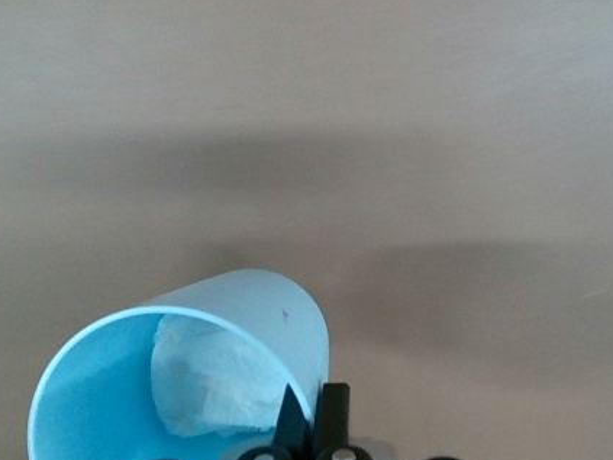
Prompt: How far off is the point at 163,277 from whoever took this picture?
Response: about 0.316 metres

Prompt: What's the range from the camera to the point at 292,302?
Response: about 0.201 metres

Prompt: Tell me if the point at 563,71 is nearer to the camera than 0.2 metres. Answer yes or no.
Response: no

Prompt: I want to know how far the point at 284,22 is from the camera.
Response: about 0.269 metres

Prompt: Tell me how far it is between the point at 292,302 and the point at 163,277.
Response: about 0.136 metres

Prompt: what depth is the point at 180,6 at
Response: about 0.279 metres

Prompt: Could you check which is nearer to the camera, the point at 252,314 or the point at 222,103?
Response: the point at 252,314

